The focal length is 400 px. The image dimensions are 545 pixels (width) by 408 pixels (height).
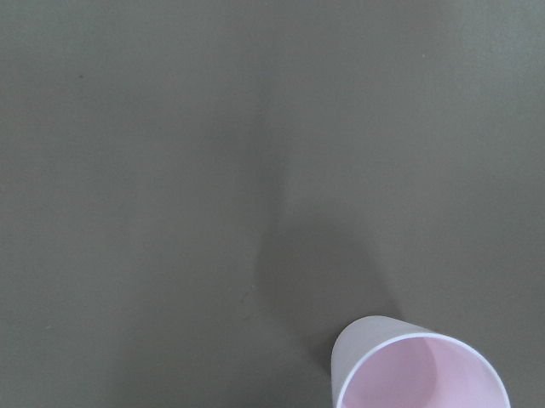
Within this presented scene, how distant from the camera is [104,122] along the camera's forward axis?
10.29 inches

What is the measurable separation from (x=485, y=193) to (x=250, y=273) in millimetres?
162

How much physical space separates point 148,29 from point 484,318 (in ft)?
0.95

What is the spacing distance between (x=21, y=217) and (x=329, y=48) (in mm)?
231

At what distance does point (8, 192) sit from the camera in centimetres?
25.9

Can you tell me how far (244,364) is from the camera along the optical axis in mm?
252

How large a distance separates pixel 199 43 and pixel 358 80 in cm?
10.8

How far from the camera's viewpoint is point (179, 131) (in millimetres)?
261

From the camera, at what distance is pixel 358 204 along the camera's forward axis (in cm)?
25.8

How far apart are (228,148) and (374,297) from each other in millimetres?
136

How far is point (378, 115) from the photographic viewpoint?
26.2 centimetres

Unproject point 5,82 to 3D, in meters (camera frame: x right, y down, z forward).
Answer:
(-0.179, -0.083, 0.263)

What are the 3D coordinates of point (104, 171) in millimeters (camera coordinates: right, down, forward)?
(-110, -23, 260)

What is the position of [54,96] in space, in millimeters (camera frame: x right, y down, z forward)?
(-145, -73, 263)

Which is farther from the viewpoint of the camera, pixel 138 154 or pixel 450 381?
pixel 138 154

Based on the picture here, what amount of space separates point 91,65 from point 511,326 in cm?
32.4

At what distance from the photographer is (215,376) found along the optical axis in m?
0.25

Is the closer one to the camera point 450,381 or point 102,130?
point 450,381

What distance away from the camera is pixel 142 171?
0.26 m

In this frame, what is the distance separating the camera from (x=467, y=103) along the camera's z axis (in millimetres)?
262
